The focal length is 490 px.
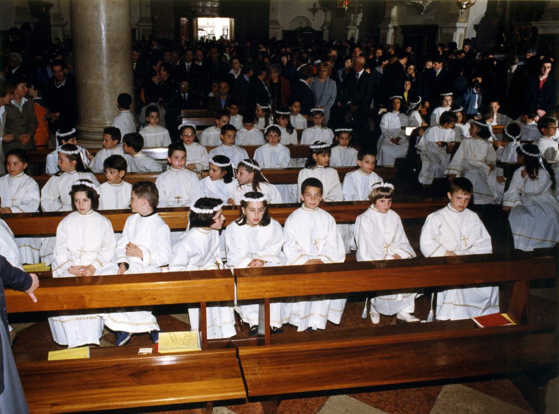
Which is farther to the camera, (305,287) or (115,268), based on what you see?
(115,268)

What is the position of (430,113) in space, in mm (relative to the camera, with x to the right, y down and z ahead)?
(3217, -1989, 10359)

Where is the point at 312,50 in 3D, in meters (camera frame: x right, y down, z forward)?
(1.08, -5.10, 15.85)

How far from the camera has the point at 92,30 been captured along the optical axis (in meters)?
6.76

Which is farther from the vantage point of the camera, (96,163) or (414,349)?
(96,163)

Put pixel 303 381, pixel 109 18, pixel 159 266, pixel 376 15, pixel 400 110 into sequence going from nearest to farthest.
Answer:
pixel 303 381
pixel 159 266
pixel 109 18
pixel 400 110
pixel 376 15

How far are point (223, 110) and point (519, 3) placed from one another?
11.2 meters

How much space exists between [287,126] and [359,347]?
5499 millimetres

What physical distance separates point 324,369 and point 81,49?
590cm

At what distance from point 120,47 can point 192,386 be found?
561 centimetres

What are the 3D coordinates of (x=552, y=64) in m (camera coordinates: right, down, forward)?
(5.44, -2.86, 9.73)

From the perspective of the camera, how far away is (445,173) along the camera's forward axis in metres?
7.69

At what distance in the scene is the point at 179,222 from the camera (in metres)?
4.56

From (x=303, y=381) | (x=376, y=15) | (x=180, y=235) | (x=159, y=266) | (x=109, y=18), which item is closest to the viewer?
(x=303, y=381)

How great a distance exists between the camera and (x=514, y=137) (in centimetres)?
762

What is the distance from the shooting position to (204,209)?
390 centimetres

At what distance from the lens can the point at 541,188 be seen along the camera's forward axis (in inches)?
226

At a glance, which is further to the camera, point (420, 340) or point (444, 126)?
point (444, 126)

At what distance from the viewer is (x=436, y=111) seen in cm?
931

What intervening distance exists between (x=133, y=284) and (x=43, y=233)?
1.83 m

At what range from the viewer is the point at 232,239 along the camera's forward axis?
4207 millimetres

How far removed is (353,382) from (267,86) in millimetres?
8836

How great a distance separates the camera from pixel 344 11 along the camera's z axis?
24.2 meters
